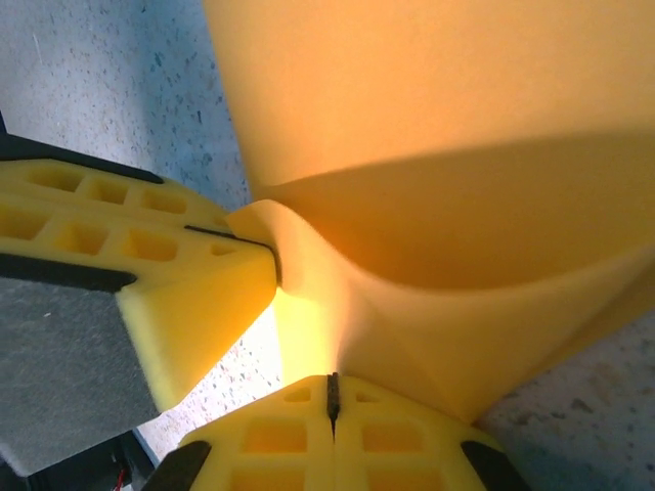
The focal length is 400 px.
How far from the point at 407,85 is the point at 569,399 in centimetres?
5.2

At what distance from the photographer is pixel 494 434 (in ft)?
0.221

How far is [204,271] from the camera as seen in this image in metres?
0.079

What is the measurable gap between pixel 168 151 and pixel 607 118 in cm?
13.0

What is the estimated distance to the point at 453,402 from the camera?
0.071 m

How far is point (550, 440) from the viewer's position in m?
0.060

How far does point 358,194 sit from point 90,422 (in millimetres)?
70

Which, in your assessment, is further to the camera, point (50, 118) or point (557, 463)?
point (50, 118)

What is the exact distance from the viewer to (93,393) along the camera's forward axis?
7.6 cm

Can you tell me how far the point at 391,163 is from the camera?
0.224 feet

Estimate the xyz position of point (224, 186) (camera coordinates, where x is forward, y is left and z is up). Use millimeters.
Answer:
(115, 30, 18)

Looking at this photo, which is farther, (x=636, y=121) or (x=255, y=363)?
(x=255, y=363)

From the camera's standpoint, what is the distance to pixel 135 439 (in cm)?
35.6

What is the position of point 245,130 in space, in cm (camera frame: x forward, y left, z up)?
(9.9, 2.1, 3.0)

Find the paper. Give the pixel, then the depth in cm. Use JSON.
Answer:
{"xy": [440, 133], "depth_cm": 6.0}

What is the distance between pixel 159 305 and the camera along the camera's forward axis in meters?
0.071

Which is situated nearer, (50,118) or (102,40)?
(102,40)

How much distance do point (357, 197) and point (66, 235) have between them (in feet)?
0.182
